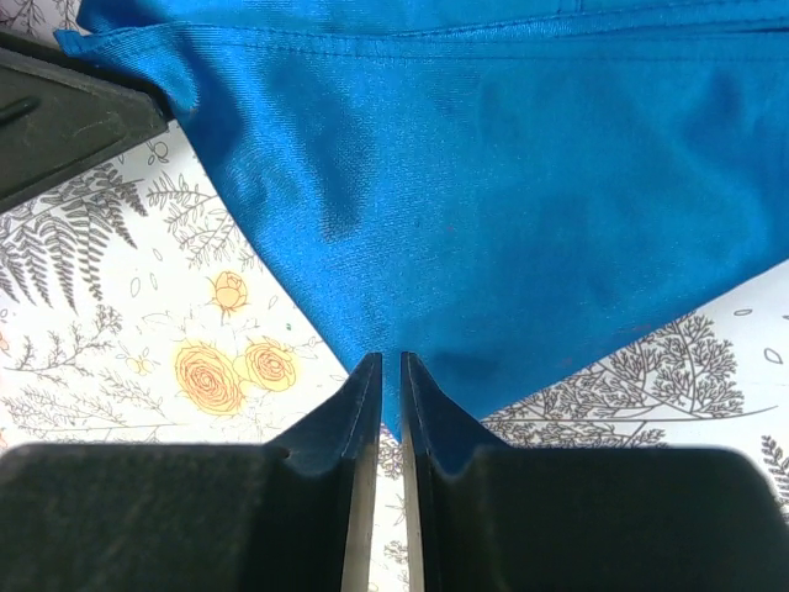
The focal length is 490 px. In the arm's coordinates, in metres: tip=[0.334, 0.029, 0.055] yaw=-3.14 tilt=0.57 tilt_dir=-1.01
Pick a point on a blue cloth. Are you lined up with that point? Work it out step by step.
Blue cloth: pixel (494, 190)
Going straight down, the gripper lands at: (415, 327)
Offset right in the image ≈ 0.024 m
Offset up in the image ≈ 0.048 m
Image right, in the arm's axes = (cos(yaw), sin(yaw)) = (cos(-3.14), sin(-3.14)) = (-1.000, -0.002)
Image up, in the arm's axes = (-sin(yaw), cos(yaw)) = (0.002, -1.000)
Move = offset right * image right + offset up * image up = 0.024 * (-1.000, -0.002) + 0.048 * (0.002, -1.000) = (-0.024, -0.048) m
New position = tip + move = (0.334, 0.029) + (-0.024, -0.048) = (0.310, -0.019) m
Length of the move = sqrt((-0.024)^2 + (-0.048)^2) = 0.054 m
Lined up (within 0.02 m)? 0.054 >= 0.02, so no
